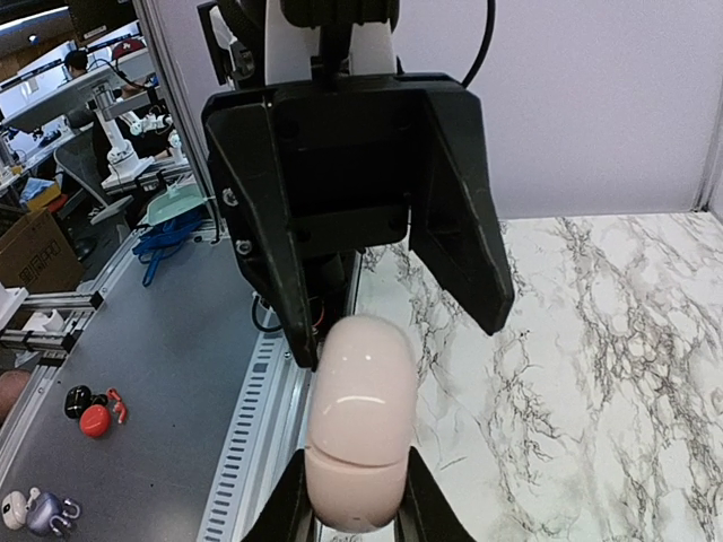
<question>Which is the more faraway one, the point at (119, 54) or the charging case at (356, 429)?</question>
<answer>Out of the point at (119, 54) and the charging case at (356, 429), the one further from the camera is the point at (119, 54).</answer>
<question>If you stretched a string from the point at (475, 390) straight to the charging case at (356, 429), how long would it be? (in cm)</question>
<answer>The straight-line distance between the point at (475, 390) and the charging case at (356, 429) is 37.9 centimetres.</answer>
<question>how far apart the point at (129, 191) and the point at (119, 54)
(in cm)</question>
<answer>The distance of the point at (129, 191) from the point at (119, 54) is about 59.8 centimetres.</answer>
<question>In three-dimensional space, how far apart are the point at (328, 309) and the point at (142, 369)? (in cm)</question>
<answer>The segment joining the point at (328, 309) and the point at (142, 369) has a length of 29.0 centimetres.</answer>
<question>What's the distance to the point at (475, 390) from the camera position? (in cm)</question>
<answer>Seen from the camera, the point at (475, 390) lies at a depth of 40.0 centimetres.</answer>
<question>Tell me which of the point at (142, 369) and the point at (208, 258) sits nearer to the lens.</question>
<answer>Between the point at (142, 369) and the point at (208, 258), the one closer to the camera is the point at (142, 369).</answer>
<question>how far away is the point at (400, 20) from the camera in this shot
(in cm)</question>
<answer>The point at (400, 20) has a depth from the camera of 49.9 centimetres.</answer>
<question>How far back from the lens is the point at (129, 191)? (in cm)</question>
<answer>From where the picture was taken, the point at (129, 191) is about 114.4 centimetres away.</answer>
